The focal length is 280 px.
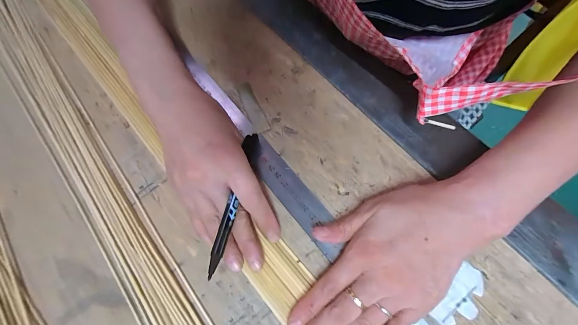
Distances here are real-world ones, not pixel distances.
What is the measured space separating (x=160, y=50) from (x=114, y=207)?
15.2 cm

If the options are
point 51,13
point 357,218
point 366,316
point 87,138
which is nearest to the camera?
point 366,316

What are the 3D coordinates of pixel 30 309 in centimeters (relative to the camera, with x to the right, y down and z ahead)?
(-21.3, 12.1, 22.9)

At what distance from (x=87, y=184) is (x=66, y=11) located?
0.239 meters

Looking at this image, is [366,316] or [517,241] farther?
[517,241]

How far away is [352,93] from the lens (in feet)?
0.956

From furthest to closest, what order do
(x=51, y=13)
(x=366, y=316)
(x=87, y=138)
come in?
(x=51, y=13) → (x=87, y=138) → (x=366, y=316)

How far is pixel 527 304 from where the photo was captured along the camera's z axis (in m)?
0.220

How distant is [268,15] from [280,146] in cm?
17.1

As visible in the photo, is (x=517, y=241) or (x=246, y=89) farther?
(x=246, y=89)

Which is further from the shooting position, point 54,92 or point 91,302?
point 54,92

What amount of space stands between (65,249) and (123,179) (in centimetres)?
7.7

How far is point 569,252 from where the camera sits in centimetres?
22.8

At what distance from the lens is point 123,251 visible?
0.244 metres

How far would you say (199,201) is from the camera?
23.2 cm

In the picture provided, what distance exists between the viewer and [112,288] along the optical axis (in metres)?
0.240

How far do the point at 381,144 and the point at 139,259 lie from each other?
0.244 m

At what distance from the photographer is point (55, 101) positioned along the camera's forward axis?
30.1 centimetres

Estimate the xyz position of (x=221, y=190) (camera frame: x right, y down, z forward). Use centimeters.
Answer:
(-5.5, 2.3, 22.6)

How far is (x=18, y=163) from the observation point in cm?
28.8

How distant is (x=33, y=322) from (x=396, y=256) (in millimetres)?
294

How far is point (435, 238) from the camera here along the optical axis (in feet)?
0.677

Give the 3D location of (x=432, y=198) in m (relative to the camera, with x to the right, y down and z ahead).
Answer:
(0.110, 0.028, 0.212)
